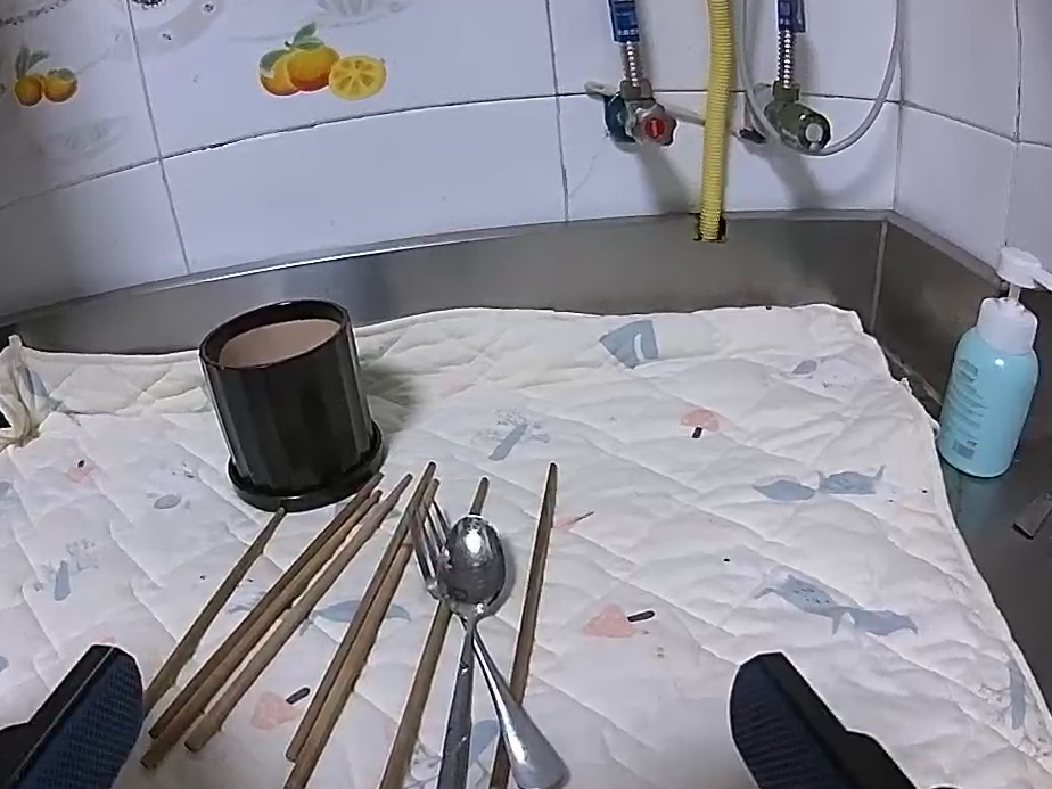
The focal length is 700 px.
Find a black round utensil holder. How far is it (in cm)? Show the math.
Location: (295, 405)
Edges: (222, 426), (361, 386)
Size in the image = sqrt((361 - 222)^2 + (426 - 386)^2) = 145 px
Real size: about 9.5 cm
Distance = focal length * real size / size in the image = 700 * 9.5 / 145 = 45.9 cm
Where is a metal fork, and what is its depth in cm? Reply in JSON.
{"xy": [536, 759], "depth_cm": 28.2}
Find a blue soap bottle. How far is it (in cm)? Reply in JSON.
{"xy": [989, 388], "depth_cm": 36.3}
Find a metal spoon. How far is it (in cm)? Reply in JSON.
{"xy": [477, 565], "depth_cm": 36.0}
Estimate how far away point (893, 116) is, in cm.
47.9
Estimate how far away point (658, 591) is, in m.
0.359
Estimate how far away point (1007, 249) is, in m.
0.335
